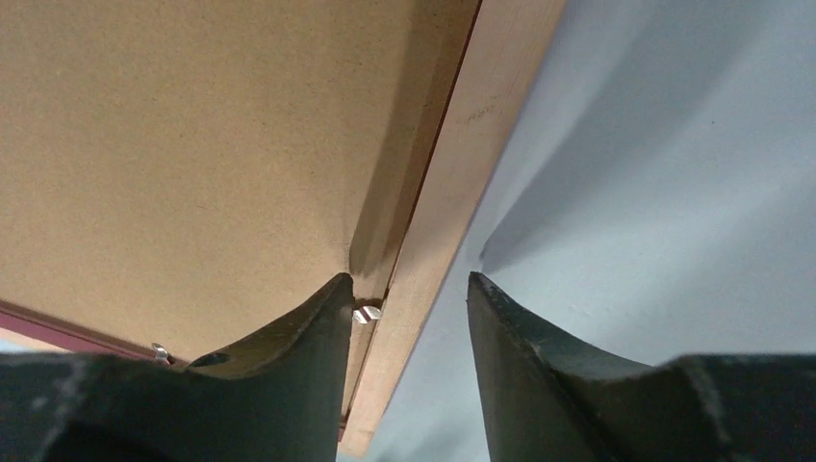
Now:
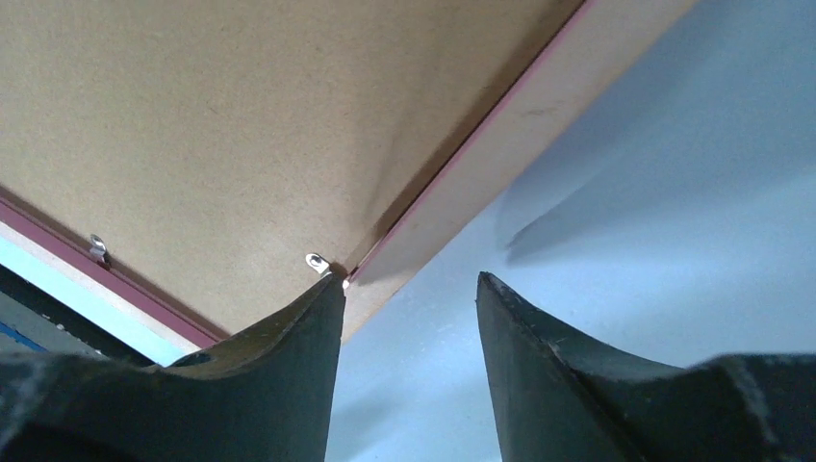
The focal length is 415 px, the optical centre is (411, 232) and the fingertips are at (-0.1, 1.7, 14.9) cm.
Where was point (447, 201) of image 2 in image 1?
[430, 230]
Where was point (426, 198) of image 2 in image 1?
[412, 229]
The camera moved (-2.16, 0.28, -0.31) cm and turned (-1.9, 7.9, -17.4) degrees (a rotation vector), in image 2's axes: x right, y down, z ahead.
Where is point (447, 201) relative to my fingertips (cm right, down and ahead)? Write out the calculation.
Match in image 1: (430, 230)
Lens distortion: small
With the camera's turn undone = (430, 230) rotated by (1.9, -7.9, 17.4) degrees = (375, 214)
Parallax in x = 375 − 447 = -72 px
Pixels from centre = 375 − 411 = -36 px
Depth = (focal length × move right − pixels from centre × move ahead) ÷ parallax = (415 × (-2.16) − (-36) × (-0.31)) ÷ (-72) = (-896.4 − 11.16) ÷ (-72) = -907.56 ÷ (-72) = 12.6 cm
Right of the camera = (x − centre x) × depth ÷ focal length = (447 − 411) × 12.6 ÷ 415 = 1.1 cm
Down from the camera = (y − centre y) × depth ÷ focal length = (201 − 232) × 12.6 ÷ 415 = -0.9 cm
Offset = (right, down, depth) − fingertips = (1.1, -0.9, 12.6) − (-0.1, 1.7, 14.9) = (1.2, -2.6, -2.3) cm
Would the fingertips close on that exact spot? no
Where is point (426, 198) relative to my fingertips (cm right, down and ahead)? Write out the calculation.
Match in image 1: (412, 229)
Lens distortion: small
With the camera's turn undone = (412, 229) rotated by (1.9, -7.9, 17.4) degrees = (358, 207)
Parallax in x = 358 − 426 = -68 px
Pixels from centre = 358 − 411 = -53 px
Depth = (focal length × move right − pixels from centre × move ahead) ÷ parallax = (415 × (-2.16) − (-53) × (-0.31)) ÷ (-68) = (-896.4 − 16.43) ÷ (-68) = -912.83 ÷ (-68) = 13.4 cm
Right of the camera = (x − centre x) × depth ÷ focal length = (426 − 411) × 13.4 ÷ 415 = 0.5 cm
Down from the camera = (y − centre y) × depth ÷ focal length = (198 − 232) × 13.4 ÷ 415 = -1.1 cm
Offset = (right, down, depth) − fingertips = (0.5, -1.1, 13.4) − (-0.1, 1.7, 14.9) = (0.6, -2.8, -1.5) cm
Would the fingertips close on that exact spot? no
